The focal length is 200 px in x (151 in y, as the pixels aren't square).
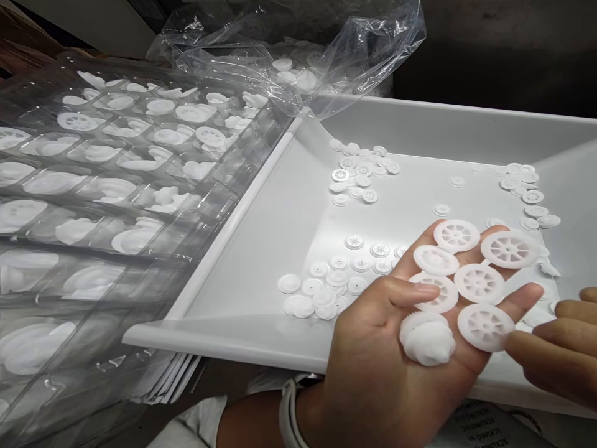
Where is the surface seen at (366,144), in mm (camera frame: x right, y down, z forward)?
(120, -188, 335)

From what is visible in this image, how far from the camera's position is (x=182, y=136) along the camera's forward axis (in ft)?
0.880

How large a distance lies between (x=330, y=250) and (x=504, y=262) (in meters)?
0.194

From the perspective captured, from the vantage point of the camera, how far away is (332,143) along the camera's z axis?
1.114ft

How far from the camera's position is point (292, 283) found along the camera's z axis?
24.4 cm

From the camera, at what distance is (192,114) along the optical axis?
27.6 cm

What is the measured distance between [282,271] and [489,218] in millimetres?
307

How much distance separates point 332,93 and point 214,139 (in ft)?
0.639

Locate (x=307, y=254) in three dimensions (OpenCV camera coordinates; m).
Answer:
(0.014, 0.052, 0.264)

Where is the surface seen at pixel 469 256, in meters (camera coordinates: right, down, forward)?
(0.105, 0.028, 0.100)

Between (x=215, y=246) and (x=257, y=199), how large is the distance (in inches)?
3.00

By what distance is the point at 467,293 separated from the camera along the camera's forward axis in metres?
0.088

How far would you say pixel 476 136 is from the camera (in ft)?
0.797

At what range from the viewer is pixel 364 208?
0.942ft

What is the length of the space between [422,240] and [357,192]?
0.637 ft

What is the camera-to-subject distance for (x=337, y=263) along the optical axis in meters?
0.248

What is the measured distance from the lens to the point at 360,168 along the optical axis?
1.039ft
